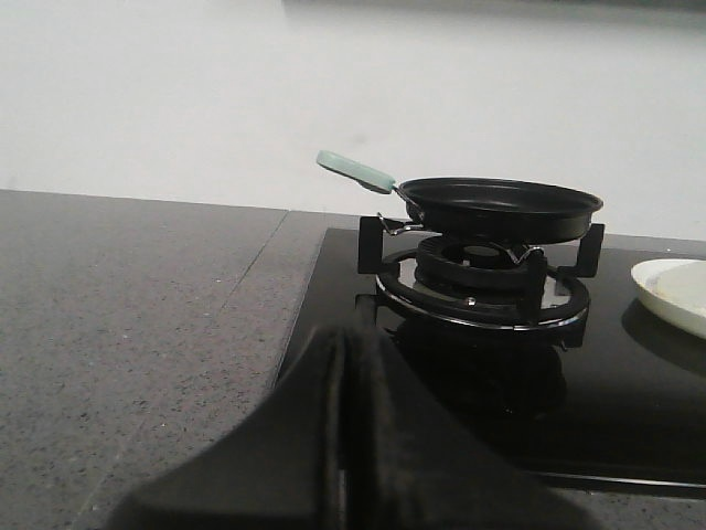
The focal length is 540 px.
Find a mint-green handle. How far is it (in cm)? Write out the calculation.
Pixel: (368, 177)
Edges: (318, 155), (392, 188)
Size in pixels = √((392 - 318)² + (188 - 155)²) = 81 px
Actual size ≈ 5.8 cm
Depth = focal length × actual size / size in pixels = 540 × 5.8 / 81 = 38.7 cm
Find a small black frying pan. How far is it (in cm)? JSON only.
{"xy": [541, 223], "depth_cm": 37.8}
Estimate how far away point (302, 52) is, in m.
0.693
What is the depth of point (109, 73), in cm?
70.7
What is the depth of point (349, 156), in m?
0.733
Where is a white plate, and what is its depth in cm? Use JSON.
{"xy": [670, 284], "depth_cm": 50.8}
